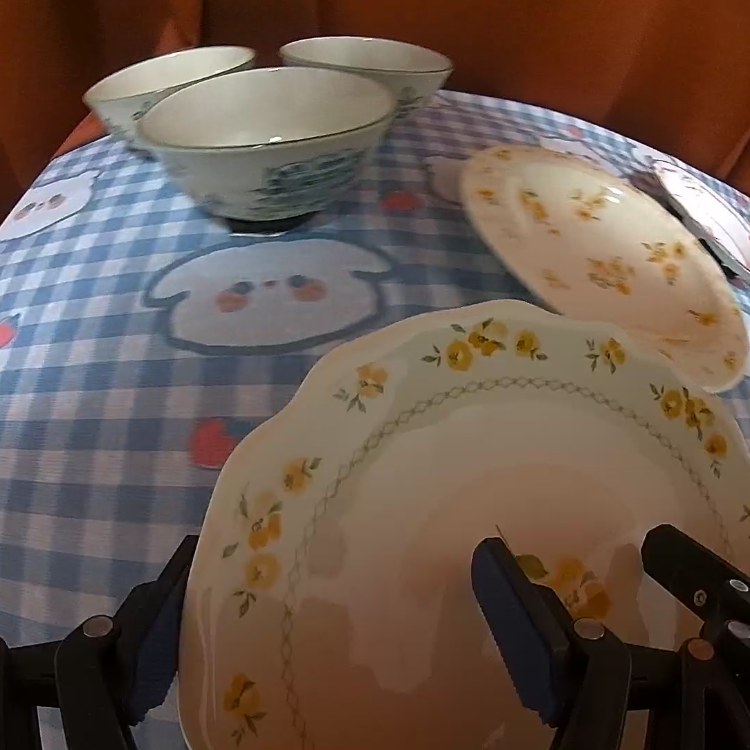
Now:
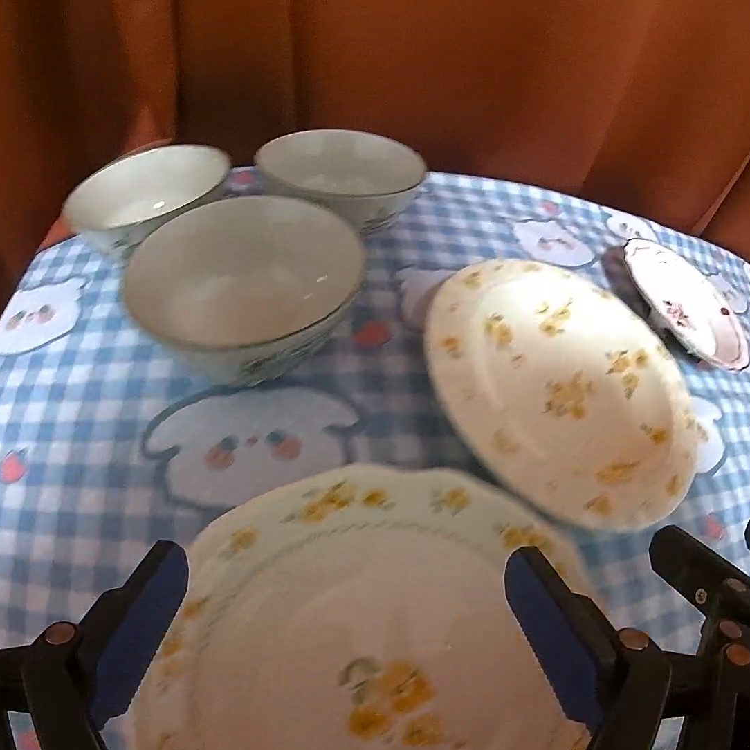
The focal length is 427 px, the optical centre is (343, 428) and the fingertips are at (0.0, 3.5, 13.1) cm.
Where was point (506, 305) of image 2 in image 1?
[539, 185]
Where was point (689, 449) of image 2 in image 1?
[739, 334]
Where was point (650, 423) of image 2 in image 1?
[696, 309]
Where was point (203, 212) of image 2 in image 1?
[227, 77]
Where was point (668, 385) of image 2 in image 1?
[709, 275]
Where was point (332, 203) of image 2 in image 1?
[359, 73]
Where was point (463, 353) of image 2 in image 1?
[501, 203]
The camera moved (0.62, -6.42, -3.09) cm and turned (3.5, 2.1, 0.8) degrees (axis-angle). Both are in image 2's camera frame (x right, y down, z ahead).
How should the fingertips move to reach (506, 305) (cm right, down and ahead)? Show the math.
Same point in image 1: (539, 185)
Lens distortion: too large to triangulate
Estimated depth ≈ 27.3 cm
Right of the camera ≈ 11.3 cm
Down from the camera ≈ -8.6 cm
Offset = (right, down, depth) - fingertips = (11.3, -8.6, 27.3) - (0.0, 3.5, 13.1) = (11.3, -12.1, 14.2) cm
Would the fingertips close on that exact spot? no
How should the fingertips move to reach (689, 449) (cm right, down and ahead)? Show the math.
Same point in image 1: (739, 334)
Lens distortion: too large to triangulate
Estimated depth ≈ 21.2 cm
Right of the camera ≈ 22.7 cm
Down from the camera ≈ 1.4 cm
Offset = (right, down, depth) - fingertips = (22.7, 1.4, 21.2) - (0.0, 3.5, 13.1) = (22.7, -2.1, 8.1) cm
Would the fingertips close on that exact spot? no
